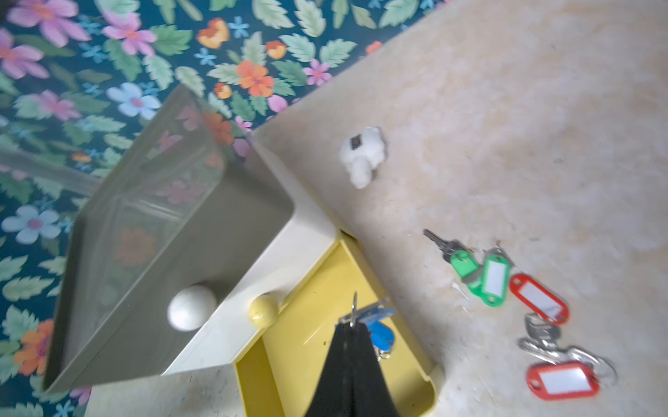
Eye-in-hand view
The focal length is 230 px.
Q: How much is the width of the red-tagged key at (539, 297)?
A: ~23 millimeters
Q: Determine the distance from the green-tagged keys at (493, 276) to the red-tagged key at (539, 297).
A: ~39 millimeters
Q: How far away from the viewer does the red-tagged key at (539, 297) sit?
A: ~217 millimeters
